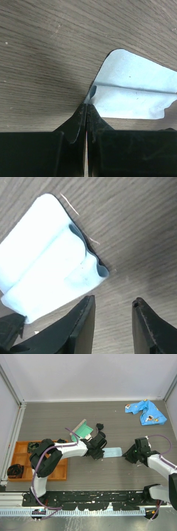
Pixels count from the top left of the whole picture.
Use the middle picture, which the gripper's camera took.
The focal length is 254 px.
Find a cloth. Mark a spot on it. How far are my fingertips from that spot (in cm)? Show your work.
Where the fingertips would meet: pixel (111, 302), depth ~ 14.9 cm
Cloth: pixel (41, 266), depth ~ 18.9 cm
Ahead = object depth - fingertip depth = 18.9 - 14.9 = 4.0 cm
Right of the fingertips ~ -5.3 cm
Down from the fingertips ~ -2.2 cm
Straight-line distance = sqrt(ahead**2 + right**2 + down**2) = sqrt(4.0**2 + (-5.3)**2 + (-2.2)**2) = 7.0 cm
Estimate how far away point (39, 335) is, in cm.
8.9
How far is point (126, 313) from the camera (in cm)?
17.2
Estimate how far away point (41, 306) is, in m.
0.217
